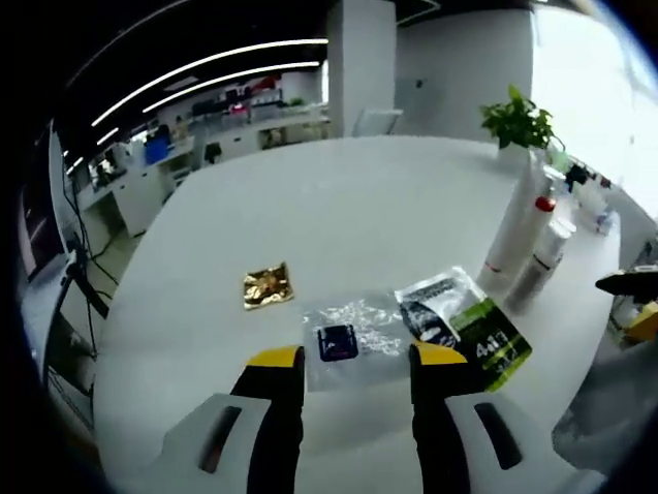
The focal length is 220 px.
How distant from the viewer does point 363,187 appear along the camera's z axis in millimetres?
489

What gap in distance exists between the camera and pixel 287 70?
383.3 centimetres

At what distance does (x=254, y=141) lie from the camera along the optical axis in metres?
1.936

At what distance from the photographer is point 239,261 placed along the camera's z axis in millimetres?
318

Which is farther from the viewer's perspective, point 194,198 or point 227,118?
point 227,118

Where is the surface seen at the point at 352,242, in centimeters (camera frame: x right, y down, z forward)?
(3.6, -0.7, 33.1)

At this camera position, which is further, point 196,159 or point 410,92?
point 410,92

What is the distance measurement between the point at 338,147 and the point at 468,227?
66.1cm

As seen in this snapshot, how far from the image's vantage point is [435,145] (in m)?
0.893

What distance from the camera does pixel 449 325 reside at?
19.9cm

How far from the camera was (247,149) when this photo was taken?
1.946m

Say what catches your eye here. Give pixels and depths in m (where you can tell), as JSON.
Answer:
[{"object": "white round table", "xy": [339, 206], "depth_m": 0.426}, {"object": "gold foil sachet", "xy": [267, 285], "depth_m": 0.277}, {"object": "clear plastic sachet", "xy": [353, 335]}]

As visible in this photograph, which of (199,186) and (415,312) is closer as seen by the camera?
(415,312)

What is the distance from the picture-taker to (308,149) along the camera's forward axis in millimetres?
851

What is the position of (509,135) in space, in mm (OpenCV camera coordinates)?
(680, -443, 545)

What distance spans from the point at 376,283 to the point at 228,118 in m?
4.354

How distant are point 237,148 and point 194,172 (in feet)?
4.132

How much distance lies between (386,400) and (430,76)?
10.727ft
